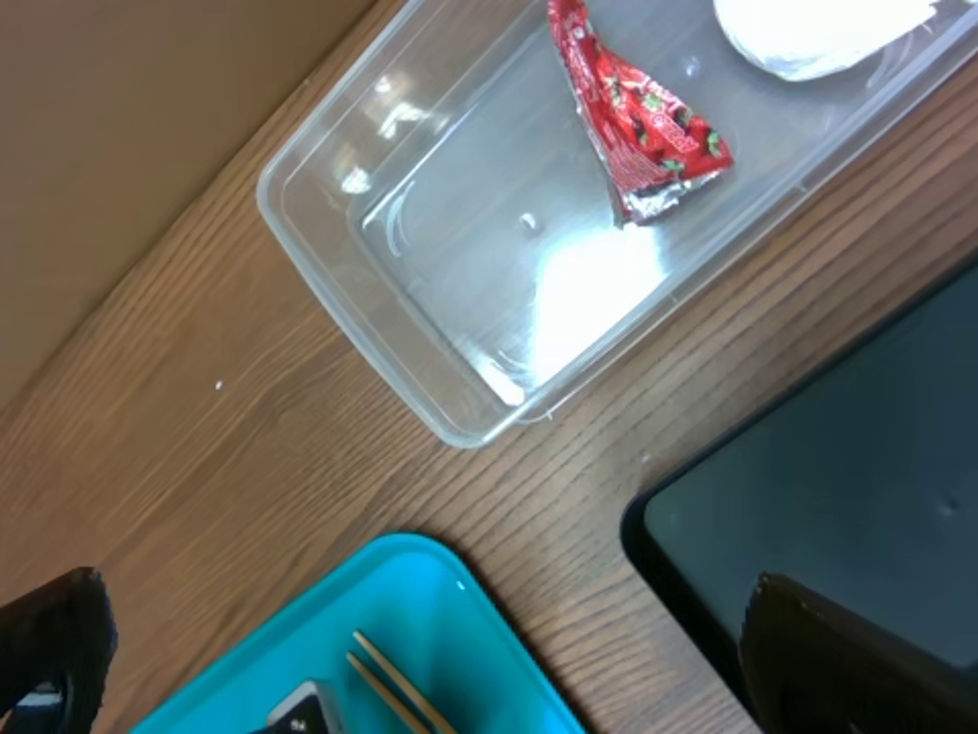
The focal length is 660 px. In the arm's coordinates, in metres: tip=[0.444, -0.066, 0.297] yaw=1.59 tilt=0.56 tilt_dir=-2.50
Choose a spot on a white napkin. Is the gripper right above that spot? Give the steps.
White napkin: at (818, 31)
Going straight down, the gripper lands at: (608, 433)
Gap right in the picture: about 0.104 m
Gap up in the picture: about 0.205 m
Picture right, in the arm's axes = (cos(yaw), sin(yaw)) = (cos(1.59), sin(1.59)) = (-0.019, 1.000)
Picture up, in the arm's axes = (-sin(yaw), cos(yaw)) = (-1.000, -0.019)
Move = gap right * picture right + gap up * picture up = 0.104 * (-0.019, 1.000) + 0.205 * (-1.000, -0.019) = (-0.207, 0.100) m
Goal = tip + move = (0.444, -0.066) + (-0.207, 0.100) = (0.237, 0.034) m
Distance to move = sqrt((-0.207)^2 + 0.100^2) = 0.230 m
Lined up (within 0.02 m)? 0.230 >= 0.02, so no
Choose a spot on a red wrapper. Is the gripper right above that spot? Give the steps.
Red wrapper: at (638, 123)
Going straight down, the gripper lands at: (608, 433)
Gap right in the picture: about 0.018 m
Gap up in the picture: about 0.174 m
Picture right, in the arm's axes = (cos(yaw), sin(yaw)) = (cos(1.59), sin(1.59)) = (-0.019, 1.000)
Picture up, in the arm's axes = (-sin(yaw), cos(yaw)) = (-1.000, -0.019)
Move = gap right * picture right + gap up * picture up = 0.018 * (-0.019, 1.000) + 0.174 * (-1.000, -0.019) = (-0.174, 0.015) m
Goal = tip + move = (0.444, -0.066) + (-0.174, 0.015) = (0.270, -0.051) m
Distance to move = sqrt((-0.174)^2 + 0.015^2) = 0.175 m
Lined up (within 0.02 m)? 0.175 >= 0.02, so no
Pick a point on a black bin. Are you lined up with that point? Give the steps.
Black bin: at (919, 490)
Going straight down, the gripper lands at: (608, 433)
Gap right in the picture: about 0.156 m
Gap up in the picture: about -0.024 m
Picture right, in the arm's axes = (cos(yaw), sin(yaw)) = (cos(1.59), sin(1.59)) = (-0.019, 1.000)
Picture up, in the arm's axes = (-sin(yaw), cos(yaw)) = (-1.000, -0.019)
Move = gap right * picture right + gap up * picture up = 0.156 * (-0.019, 1.000) + (-0.024) * (-1.000, -0.019) = (0.021, 0.156) m
Goal = tip + move = (0.444, -0.066) + (0.021, 0.156) = (0.465, 0.090) m
Distance to move = sqrt(0.021^2 + 0.156^2) = 0.157 m
Lined up (within 0.02 m)? 0.157 >= 0.02, so no
